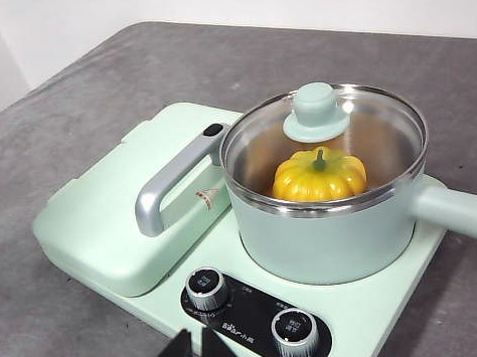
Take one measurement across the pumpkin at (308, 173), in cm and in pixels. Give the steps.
Real size ≈ 7.7 cm
Endpoints: (275, 173), (366, 173)
Size in pixels = 366 − 275 = 91 px
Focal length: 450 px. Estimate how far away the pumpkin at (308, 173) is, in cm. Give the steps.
Depth = focal length × real size ÷ size in pixels = 450 × 7.7 ÷ 91 = 38.1 cm
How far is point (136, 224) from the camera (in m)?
0.431
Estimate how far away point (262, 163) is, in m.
0.418
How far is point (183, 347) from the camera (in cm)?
10.8
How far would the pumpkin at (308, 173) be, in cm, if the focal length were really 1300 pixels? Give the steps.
Depth = focal length × real size ÷ size in pixels = 1300 × 7.7 ÷ 91 = 110.0 cm
